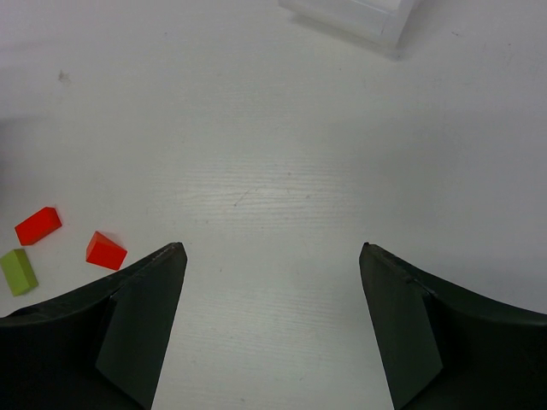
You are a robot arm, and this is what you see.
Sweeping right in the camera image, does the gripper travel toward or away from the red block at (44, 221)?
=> Away from.
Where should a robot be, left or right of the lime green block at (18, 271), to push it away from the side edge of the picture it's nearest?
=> Left.
